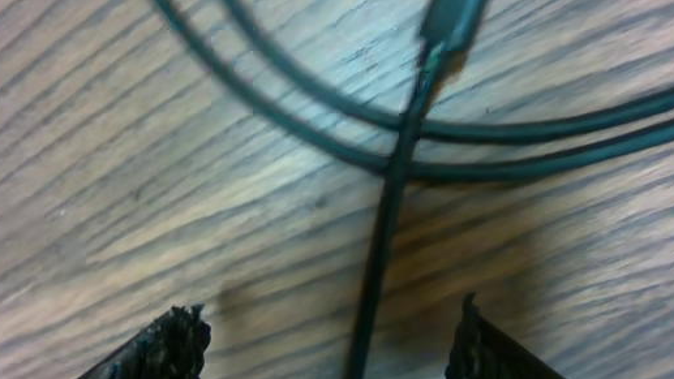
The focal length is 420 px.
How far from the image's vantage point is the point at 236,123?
117 mm

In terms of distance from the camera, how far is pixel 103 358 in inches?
4.95

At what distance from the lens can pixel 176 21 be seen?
0.385 feet

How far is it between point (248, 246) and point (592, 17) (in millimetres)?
106

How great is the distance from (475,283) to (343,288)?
3.4 centimetres

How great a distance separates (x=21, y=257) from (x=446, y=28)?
13.8cm

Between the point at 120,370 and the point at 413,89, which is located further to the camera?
the point at 413,89

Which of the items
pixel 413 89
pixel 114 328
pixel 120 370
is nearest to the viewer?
pixel 120 370

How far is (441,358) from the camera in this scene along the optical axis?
11.1 cm

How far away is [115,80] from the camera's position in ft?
0.400

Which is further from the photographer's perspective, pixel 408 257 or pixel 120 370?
pixel 408 257

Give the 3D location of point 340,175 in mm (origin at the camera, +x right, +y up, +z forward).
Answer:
(1, 4, 113)

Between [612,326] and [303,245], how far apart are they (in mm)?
80

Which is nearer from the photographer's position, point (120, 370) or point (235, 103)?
point (120, 370)

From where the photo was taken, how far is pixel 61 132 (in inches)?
4.93

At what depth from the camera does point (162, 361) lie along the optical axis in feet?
0.243

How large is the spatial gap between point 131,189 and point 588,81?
0.126 metres

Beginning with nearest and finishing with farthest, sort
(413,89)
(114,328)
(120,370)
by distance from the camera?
(120,370) → (413,89) → (114,328)

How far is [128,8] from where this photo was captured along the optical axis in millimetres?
120

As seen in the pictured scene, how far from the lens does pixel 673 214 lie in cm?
10.2

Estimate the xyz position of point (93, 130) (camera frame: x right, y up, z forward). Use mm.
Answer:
(-72, 17, 124)

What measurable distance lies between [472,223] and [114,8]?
0.388 feet

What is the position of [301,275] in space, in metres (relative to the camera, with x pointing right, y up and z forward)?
(-0.010, -0.023, 0.116)
